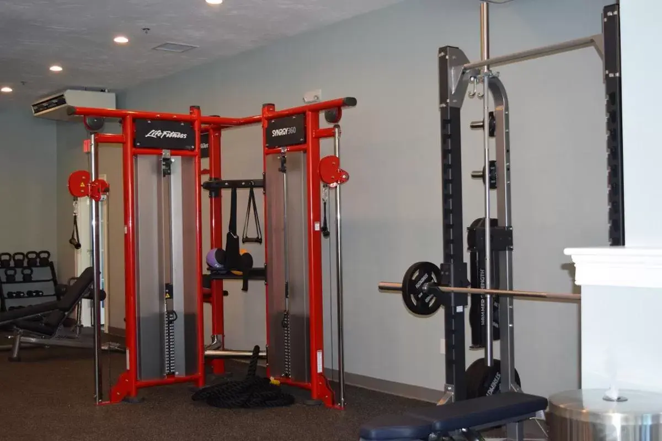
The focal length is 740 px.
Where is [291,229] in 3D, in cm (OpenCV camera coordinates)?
(-28, 6, 521)

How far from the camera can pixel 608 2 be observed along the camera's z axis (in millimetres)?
4172

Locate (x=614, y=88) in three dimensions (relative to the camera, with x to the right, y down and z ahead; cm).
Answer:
(101, -47, 263)

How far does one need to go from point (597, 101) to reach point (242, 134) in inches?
141

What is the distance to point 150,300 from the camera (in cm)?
528

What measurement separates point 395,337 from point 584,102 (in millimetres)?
2187

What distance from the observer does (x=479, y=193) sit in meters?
4.90

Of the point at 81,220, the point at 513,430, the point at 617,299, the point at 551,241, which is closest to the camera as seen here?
the point at 617,299

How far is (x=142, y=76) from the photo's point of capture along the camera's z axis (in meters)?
7.89

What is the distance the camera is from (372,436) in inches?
93.5

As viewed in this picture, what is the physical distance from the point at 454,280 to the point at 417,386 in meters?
1.97

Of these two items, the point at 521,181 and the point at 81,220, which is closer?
the point at 521,181

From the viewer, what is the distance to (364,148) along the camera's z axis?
5734 mm

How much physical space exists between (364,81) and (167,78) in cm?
302

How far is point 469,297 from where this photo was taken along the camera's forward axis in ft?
15.0

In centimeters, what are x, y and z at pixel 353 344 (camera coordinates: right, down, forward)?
(18, 98, 586)

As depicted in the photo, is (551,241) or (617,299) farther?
(551,241)

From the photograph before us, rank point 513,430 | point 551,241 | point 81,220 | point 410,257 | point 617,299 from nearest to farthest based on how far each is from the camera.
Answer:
point 617,299 < point 513,430 < point 551,241 < point 410,257 < point 81,220

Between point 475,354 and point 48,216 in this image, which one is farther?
point 48,216

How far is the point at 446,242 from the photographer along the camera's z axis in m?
3.54

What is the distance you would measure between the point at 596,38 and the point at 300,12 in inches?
121

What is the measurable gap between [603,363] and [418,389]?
10.2ft

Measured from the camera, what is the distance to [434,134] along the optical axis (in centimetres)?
516
